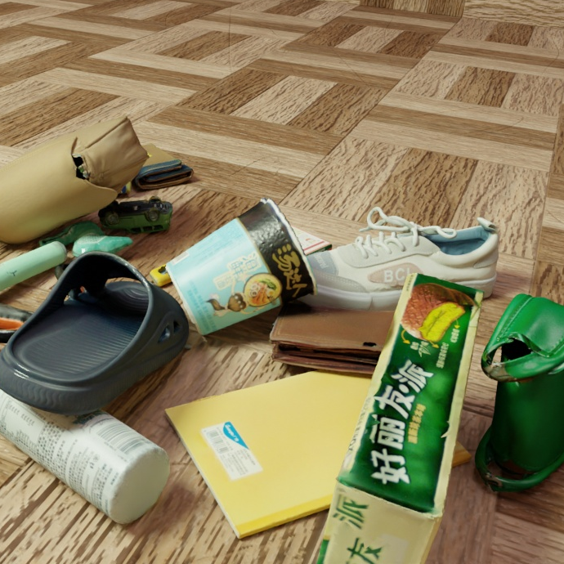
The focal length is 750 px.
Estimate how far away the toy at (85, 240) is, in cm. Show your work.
Edge pixels: (39, 244), (128, 237)
Actual size across the view ≈ 10.3 cm
Size in the image = sqrt((128 - 39)^2 + (244 - 237)^2) = 89 px
Distance = focal length * actual size / size in the image = 750 * 10.3 / 89 = 86.8 cm
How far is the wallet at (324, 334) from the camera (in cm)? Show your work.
Edge pixels: (269, 334), (384, 344)
Actual size across the view ≈ 10.9 cm
Size in the image = sqrt((384 - 269)^2 + (344 - 334)^2) = 115 px
Distance = focal length * actual size / size in the image = 750 * 10.9 / 115 = 71.1 cm
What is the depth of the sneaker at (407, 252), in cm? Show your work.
Edge pixels: (306, 257), (496, 269)
Actual size across the view ≈ 20.4 cm
Size in the image = sqrt((496 - 306)^2 + (269 - 257)^2) = 190 px
Distance = focal length * actual size / size in the image = 750 * 20.4 / 190 = 80.5 cm
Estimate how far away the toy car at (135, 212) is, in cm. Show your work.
Edge pixels: (99, 220), (172, 212)
Actual size across the view ≈ 9.1 cm
Size in the image = sqrt((172 - 99)^2 + (220 - 212)^2) = 73 px
Distance = focal length * actual size / size in the image = 750 * 9.1 / 73 = 93.5 cm
